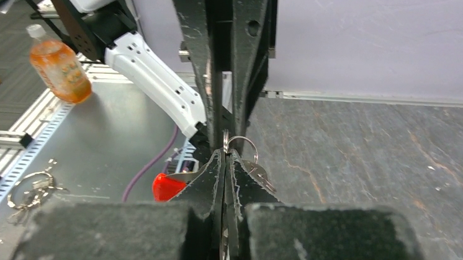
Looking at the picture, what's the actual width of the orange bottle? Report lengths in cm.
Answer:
9.8
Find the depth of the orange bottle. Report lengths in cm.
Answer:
61.8
